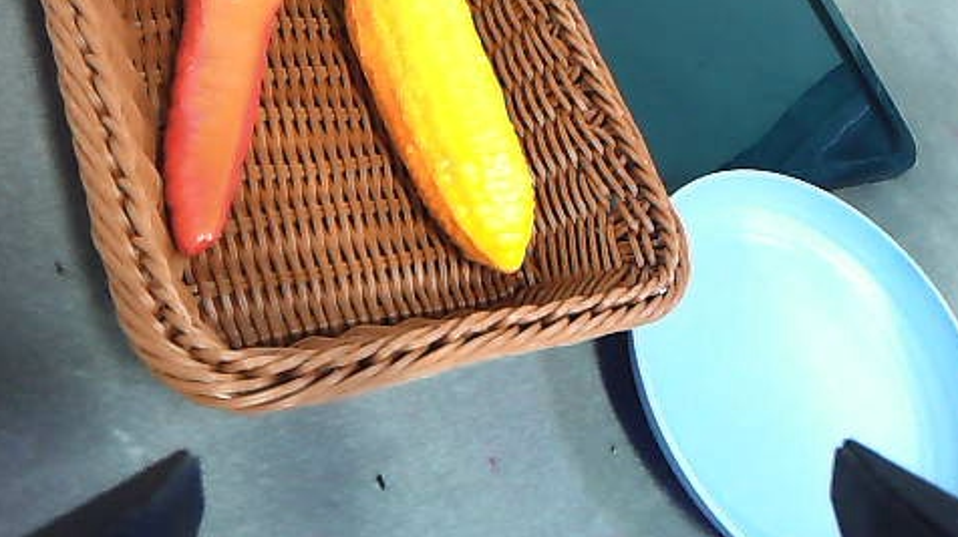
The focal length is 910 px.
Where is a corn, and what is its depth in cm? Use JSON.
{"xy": [441, 99], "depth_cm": 33.3}
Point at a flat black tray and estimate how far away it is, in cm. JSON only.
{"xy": [717, 49], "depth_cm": 51.1}
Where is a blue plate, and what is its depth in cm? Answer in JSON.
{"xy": [806, 373], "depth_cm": 42.4}
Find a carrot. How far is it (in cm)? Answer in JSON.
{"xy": [220, 57], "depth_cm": 31.1}
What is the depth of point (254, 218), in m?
0.320
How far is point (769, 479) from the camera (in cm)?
38.4
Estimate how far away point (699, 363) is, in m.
0.396
